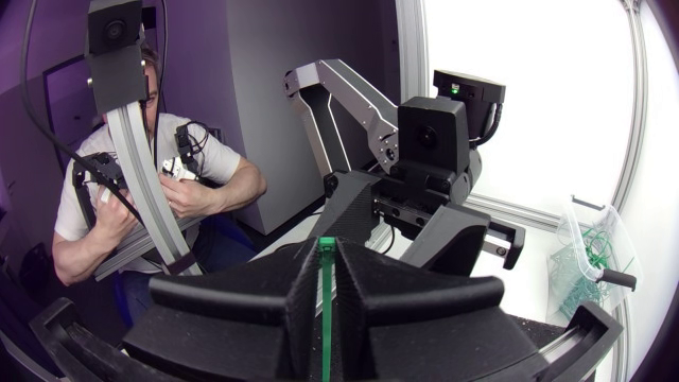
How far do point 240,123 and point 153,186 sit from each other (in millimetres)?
1221

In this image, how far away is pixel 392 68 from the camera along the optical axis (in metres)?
2.296

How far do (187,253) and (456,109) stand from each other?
25.6 cm

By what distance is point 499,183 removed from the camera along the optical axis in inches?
23.24

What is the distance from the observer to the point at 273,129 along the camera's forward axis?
1.480 meters

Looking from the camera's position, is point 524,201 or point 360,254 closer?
point 360,254

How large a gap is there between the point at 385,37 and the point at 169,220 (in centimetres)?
262.3

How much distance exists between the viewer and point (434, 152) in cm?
15.2

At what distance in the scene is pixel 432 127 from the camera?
0.475 ft

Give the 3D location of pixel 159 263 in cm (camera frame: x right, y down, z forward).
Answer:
(-46.3, 23.1, 50.8)

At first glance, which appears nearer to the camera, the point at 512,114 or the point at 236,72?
the point at 512,114

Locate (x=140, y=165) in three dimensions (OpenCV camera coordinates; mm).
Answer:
(-153, -11, 151)

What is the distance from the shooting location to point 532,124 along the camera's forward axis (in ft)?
1.538

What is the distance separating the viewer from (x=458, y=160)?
0.144 m

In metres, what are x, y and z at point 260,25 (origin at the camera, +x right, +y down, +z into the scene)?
(-0.405, -0.897, 1.167)

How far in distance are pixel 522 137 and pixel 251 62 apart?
133.2 centimetres

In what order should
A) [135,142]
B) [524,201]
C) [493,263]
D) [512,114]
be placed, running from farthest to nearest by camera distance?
[524,201], [512,114], [493,263], [135,142]

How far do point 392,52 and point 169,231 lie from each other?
2.594 m

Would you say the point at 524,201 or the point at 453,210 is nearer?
the point at 453,210

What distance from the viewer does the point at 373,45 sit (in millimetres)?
2048

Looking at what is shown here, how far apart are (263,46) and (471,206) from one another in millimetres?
1334

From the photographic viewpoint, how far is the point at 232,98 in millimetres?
1220

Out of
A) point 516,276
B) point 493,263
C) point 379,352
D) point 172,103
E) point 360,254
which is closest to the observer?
point 379,352
